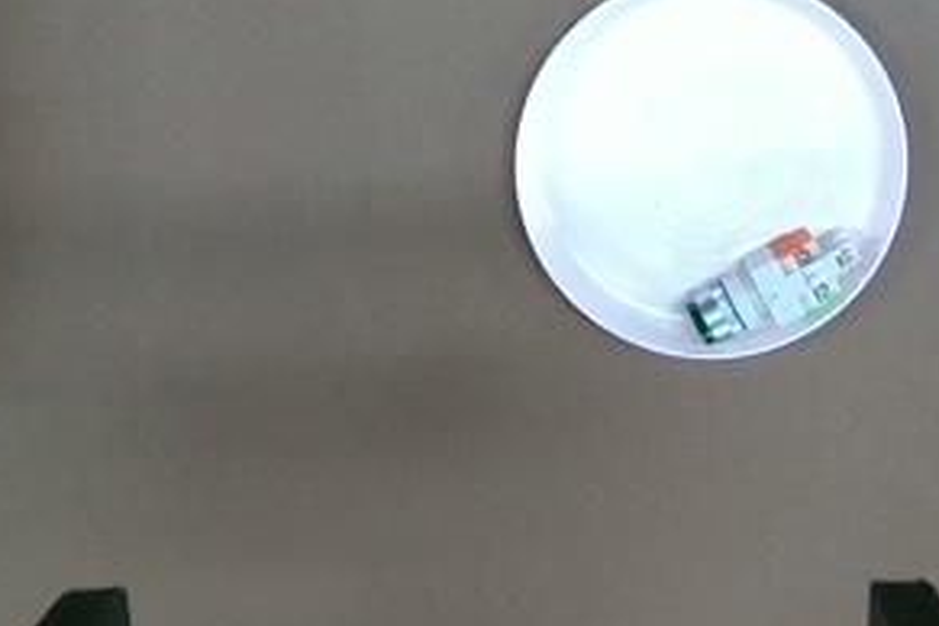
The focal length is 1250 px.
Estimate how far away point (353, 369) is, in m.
0.619
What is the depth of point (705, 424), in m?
0.618
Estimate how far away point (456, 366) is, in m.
0.618
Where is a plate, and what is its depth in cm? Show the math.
Pixel: (711, 114)
Edges: (517, 164), (905, 164)
Span in pixels = 905 - 517 = 388 px
Physical span: about 18.3 cm
Depth = focal length * physical span / span in pixels = 1250 * 18.3 / 388 = 59.0 cm
